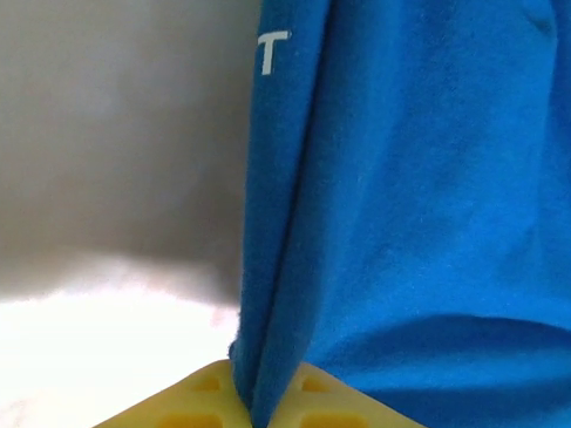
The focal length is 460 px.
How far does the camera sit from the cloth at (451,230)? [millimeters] 147
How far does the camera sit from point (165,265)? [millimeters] 113
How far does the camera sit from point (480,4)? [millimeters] 128
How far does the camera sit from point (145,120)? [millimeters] 98
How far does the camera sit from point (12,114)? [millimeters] 82
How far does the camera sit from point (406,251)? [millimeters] 140
